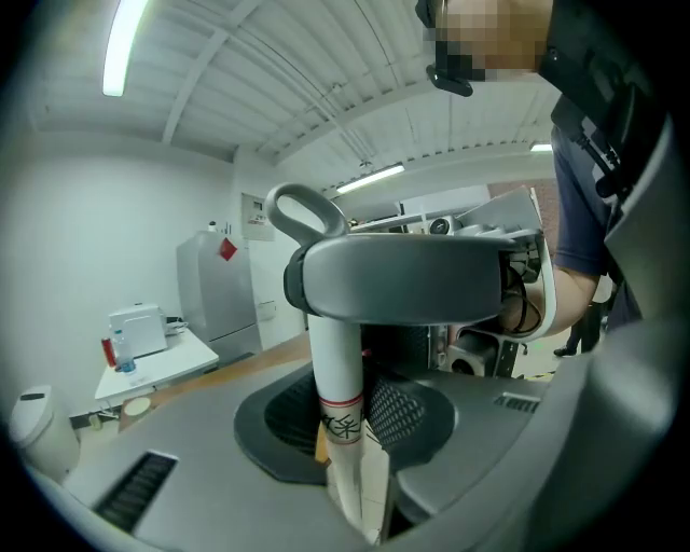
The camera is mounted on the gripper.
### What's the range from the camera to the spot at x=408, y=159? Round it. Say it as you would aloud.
Two hundred sixty-three centimetres

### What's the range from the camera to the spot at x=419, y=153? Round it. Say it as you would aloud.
Two hundred forty-four centimetres

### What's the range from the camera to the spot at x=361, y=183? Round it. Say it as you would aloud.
Two hundred sixty-six centimetres

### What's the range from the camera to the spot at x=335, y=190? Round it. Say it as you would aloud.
Three hundred fifty-five centimetres

